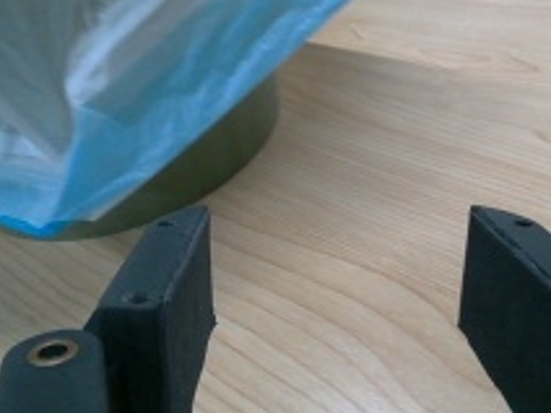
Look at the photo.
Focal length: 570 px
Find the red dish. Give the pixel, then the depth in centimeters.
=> Red dish not visible.
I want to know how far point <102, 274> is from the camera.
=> 21.9 centimetres.
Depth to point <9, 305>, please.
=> 21.6 centimetres.
